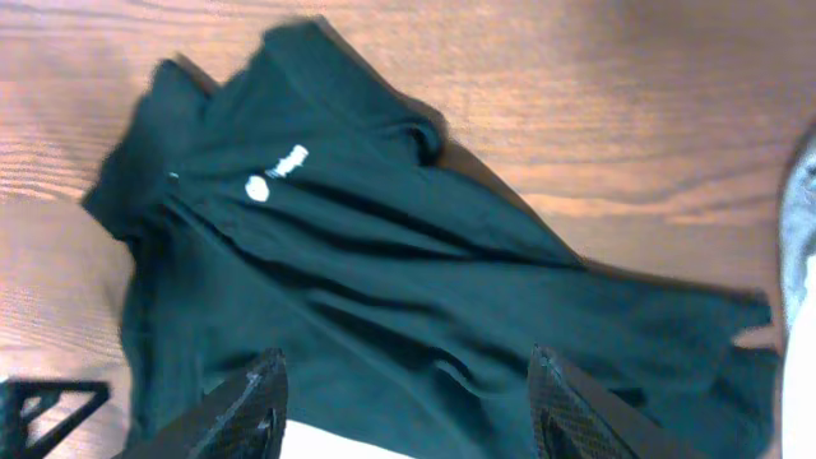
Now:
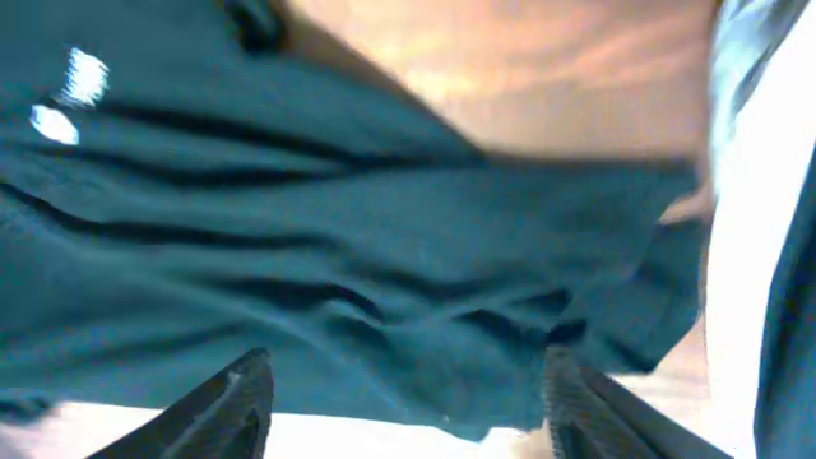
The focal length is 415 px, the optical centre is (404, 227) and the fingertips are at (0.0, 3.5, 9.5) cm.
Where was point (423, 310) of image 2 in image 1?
[512, 383]
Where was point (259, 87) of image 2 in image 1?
[415, 186]
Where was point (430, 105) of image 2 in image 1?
[543, 219]
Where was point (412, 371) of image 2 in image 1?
[496, 440]
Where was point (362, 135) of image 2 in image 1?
[485, 233]
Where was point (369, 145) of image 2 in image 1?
[488, 241]
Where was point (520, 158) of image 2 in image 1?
[614, 270]
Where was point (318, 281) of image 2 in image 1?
[426, 343]
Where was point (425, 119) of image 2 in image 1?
[538, 228]
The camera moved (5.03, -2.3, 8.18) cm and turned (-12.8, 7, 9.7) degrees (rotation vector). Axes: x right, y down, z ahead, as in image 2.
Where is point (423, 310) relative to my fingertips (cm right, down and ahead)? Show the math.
Match in image 1: (512, 383)
Lens distortion: small
Corrected for the turn = (512, 383) rotated by (12.8, -7, -9.7) degrees = (470, 267)
Shift in x = 470 − 423 = 47 px
Pixels from centre = 470 − 404 = 66 px
Depth = (focal length × move right − pixels from centre × move ahead) ÷ shift = (415 × 5.03 − 66 × 8.18) ÷ 47 = (2087.45 − 539.88) ÷ 47 = 1547.57 ÷ 47 = 32.9 cm
Right of the camera = (x − centre x) × depth ÷ focal length = (423 − 404) × 32.9 ÷ 415 = 1.5 cm
Down from the camera = (y − centre y) × depth ÷ focal length = (310 − 227) × 32.9 ÷ 415 = 6.6 cm
Offset = (right, down, depth) − fingertips = (1.5, 6.6, 32.9) − (0.0, 3.5, 9.5) = (1.5, 3.1, 23.4) cm
Is that point where the fingertips would close? no
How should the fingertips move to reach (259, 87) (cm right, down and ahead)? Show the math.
Match in image 1: (415, 186)
Lens distortion: small
Corrected for the turn = (415, 186) rotated by (12.8, -7, -9.7) degrees = (348, 92)
Shift in x = 348 − 259 = 89 px
Pixels from centre = 348 − 404 = -56 px
Depth = (focal length × move right − pixels from centre × move ahead) ÷ shift = (415 × 5.03 − (-56) × 8.18) ÷ 89 = (2087.45 − (-458.08)) ÷ 89 = 2545.53 ÷ 89 = 28.6 cm
Right of the camera = (x − centre x) × depth ÷ focal length = (259 − 404) × 28.6 ÷ 415 = -10.0 cm
Down from the camera = (y − centre y) × depth ÷ focal length = (87 − 227) × 28.6 ÷ 415 = -9.6 cm
Offset = (right, down, depth) − fingertips = (-10.0, -9.6, 28.6) − (0.0, 3.5, 9.5) = (-10.0, -13.1, 19.1) cm
Is that point where the fingertips would close? no
